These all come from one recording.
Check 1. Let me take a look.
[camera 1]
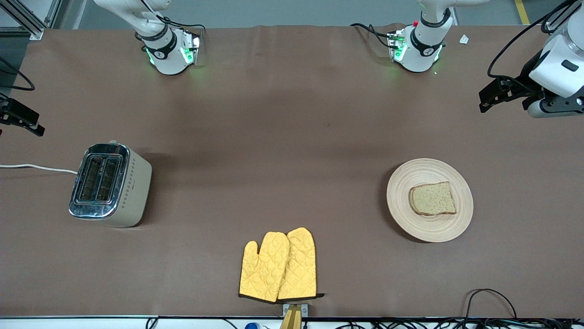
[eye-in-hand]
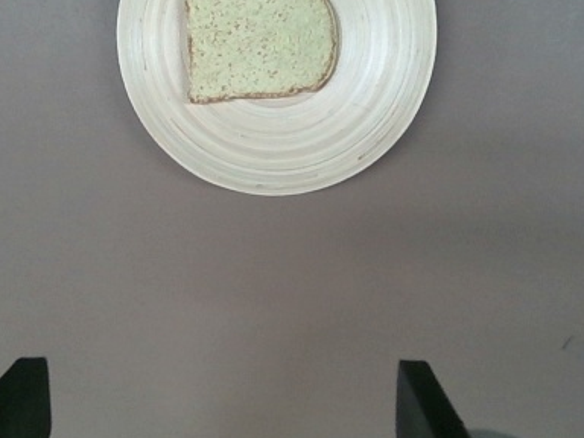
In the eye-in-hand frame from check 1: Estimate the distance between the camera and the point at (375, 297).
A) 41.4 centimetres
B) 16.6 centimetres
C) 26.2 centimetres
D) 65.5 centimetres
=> D)
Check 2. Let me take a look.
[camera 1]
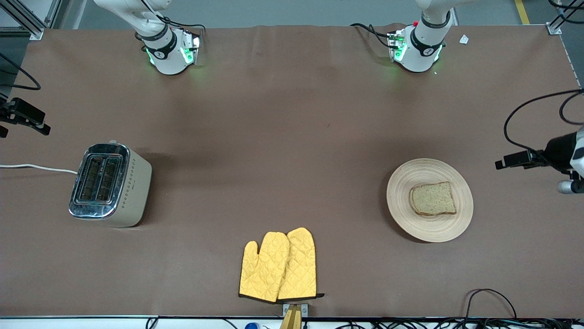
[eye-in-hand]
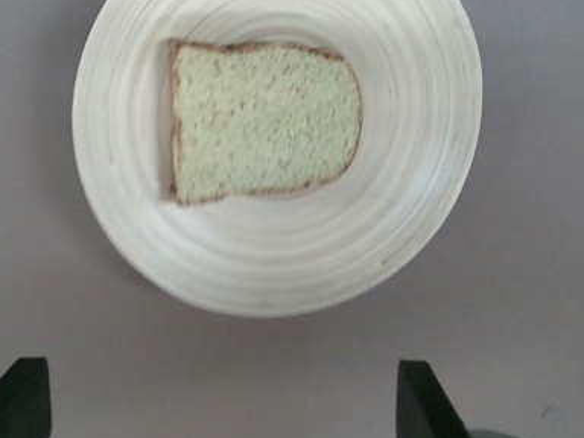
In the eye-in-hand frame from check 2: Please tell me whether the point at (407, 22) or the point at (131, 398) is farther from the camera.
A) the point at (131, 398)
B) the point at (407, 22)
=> A)
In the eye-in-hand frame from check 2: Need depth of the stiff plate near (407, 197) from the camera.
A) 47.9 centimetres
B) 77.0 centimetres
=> A)
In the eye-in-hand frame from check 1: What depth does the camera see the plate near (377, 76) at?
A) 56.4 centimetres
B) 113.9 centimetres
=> A)
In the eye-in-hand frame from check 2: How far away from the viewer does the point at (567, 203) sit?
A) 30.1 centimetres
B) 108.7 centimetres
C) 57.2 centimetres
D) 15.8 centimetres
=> C)
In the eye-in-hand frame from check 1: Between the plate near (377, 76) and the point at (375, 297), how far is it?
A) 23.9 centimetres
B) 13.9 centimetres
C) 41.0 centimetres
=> A)
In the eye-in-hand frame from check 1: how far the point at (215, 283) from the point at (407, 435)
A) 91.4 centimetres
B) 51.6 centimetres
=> B)
